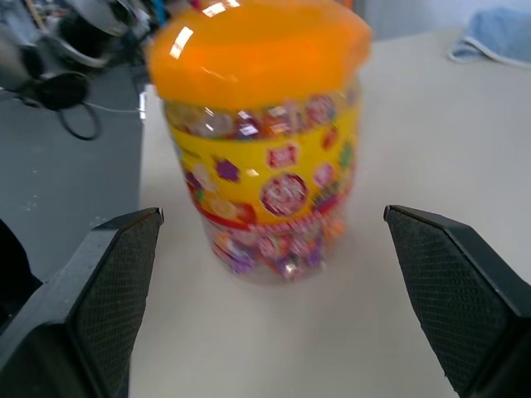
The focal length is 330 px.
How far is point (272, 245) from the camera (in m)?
0.230
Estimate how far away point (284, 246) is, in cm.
23.3
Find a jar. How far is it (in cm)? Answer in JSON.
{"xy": [265, 166], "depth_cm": 18.4}
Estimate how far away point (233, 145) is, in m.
0.177
